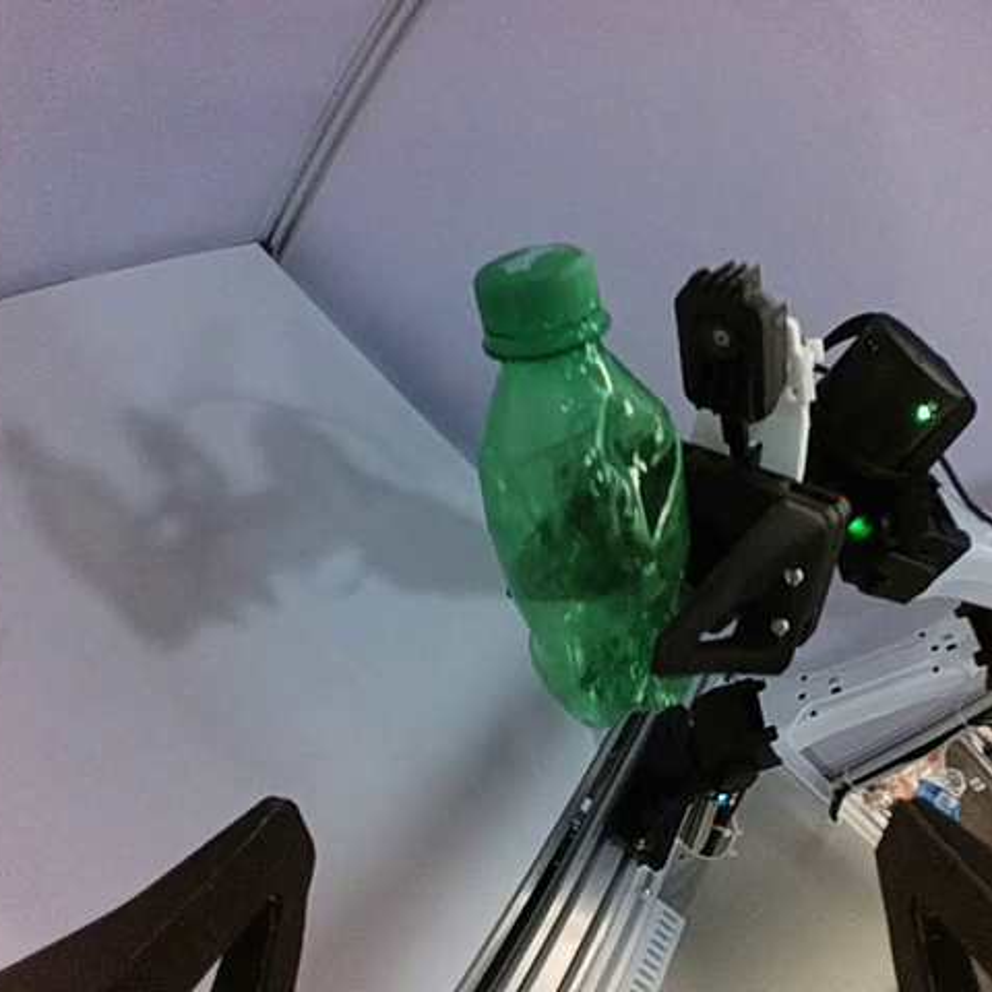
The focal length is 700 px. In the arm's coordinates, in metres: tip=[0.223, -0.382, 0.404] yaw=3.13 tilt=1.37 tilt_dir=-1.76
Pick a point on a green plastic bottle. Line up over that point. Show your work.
Green plastic bottle: pixel (581, 463)
Spot straight below the gripper: (152, 970)
Offset right in the picture ≈ 0.000 m
Offset up in the picture ≈ 0.097 m
Picture right, in the arm's axes = (cos(yaw), sin(yaw)) = (cos(3.13), sin(3.13)) = (-1.000, 0.012)
Picture up, in the arm's axes = (-sin(yaw), cos(yaw)) = (-0.012, -1.000)
Move = offset right × picture right + offset up × picture up = 0.000 × (-1.000, 0.012) + 0.097 × (-0.012, -1.000) = (-0.001, -0.097) m
New position = tip + move = (0.223, -0.382) + (-0.001, -0.097) = (0.222, -0.479) m
Length of the move = √((-0.001)² + (-0.097)²) = 0.097 m
Lined up to begin with (within 0.02 m)? 0.097 ≥ 0.02, so no
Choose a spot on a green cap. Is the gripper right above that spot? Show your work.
Green cap: pixel (540, 298)
Spot straight below the gripper: (152, 970)
Offset right in the picture ≈ -0.031 m, after correcting for the viewing angle (in raw pixels, the point is right of the landing spot)
Offset up in the picture ≈ 0.109 m
Picture right, in the arm's axes = (cos(yaw), sin(yaw)) = (cos(3.13), sin(3.13)) = (-1.000, 0.012)
Picture up, in the arm's axes = (-sin(yaw), cos(yaw)) = (-0.012, -1.000)
Move = offset right × picture right + offset up × picture up = -0.031 × (-1.000, 0.012) + 0.109 × (-0.012, -1.000) = (0.030, -0.109) m
New position = tip + move = (0.223, -0.382) + (0.030, -0.109) = (0.253, -0.491) m
Length of the move = √(0.030² + (-0.109)²) = 0.113 m
Lined up (within 0.02 m)? 0.113 ≥ 0.02, so no
